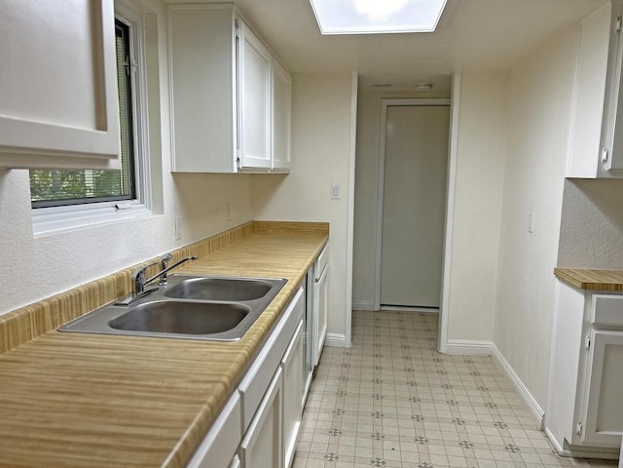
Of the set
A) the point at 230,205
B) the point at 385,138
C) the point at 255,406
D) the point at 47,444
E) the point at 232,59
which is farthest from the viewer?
the point at 385,138

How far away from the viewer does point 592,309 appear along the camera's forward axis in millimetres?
1973

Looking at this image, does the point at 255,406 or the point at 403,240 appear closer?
the point at 255,406

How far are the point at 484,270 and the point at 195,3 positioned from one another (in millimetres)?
2591

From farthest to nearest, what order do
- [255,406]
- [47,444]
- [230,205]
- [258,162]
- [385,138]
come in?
[385,138]
[230,205]
[258,162]
[255,406]
[47,444]

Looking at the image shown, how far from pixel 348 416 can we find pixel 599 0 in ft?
7.69

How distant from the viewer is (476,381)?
9.52 ft

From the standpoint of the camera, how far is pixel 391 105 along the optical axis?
414cm

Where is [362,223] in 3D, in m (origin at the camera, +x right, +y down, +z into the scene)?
(0.51, -0.10, 4.32)

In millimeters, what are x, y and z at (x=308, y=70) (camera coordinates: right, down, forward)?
(-25, -1193, 3176)

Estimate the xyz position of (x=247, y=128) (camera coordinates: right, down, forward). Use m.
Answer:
(-0.31, -0.52, 2.13)

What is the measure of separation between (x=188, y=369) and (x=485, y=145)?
2781 mm

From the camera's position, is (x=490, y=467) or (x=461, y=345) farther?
(x=461, y=345)

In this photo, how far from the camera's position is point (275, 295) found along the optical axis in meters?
1.62

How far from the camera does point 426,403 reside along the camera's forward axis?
2.62 meters

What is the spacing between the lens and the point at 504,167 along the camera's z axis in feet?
10.2

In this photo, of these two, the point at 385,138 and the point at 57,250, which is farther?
the point at 385,138

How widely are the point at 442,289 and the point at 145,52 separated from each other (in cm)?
257

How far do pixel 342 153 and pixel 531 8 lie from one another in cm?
161

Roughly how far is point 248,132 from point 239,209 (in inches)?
40.9

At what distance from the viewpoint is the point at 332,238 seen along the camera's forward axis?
3.39 meters

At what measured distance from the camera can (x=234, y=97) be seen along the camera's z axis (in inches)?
76.1

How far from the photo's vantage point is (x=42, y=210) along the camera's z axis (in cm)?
136
